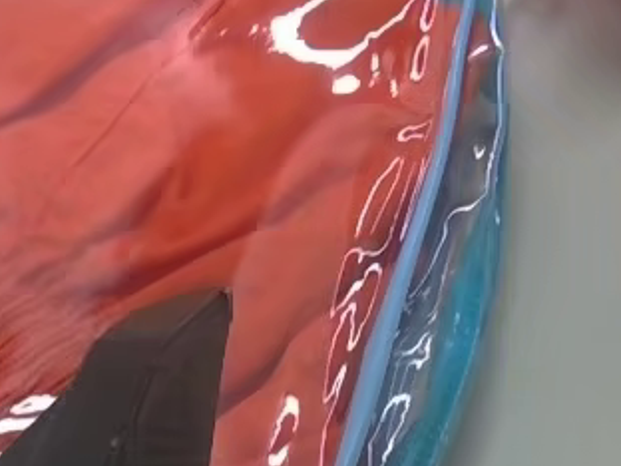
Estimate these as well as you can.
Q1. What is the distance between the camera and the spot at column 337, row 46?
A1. Approx. 20.6 cm.

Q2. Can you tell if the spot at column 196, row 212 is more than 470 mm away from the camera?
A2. No.

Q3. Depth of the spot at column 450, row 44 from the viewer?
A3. Approx. 20.0 cm.

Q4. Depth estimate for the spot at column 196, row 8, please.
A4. Approx. 22.7 cm.

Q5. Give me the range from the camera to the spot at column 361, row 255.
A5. Approx. 17.5 cm.

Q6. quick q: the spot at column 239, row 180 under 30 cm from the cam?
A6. Yes.

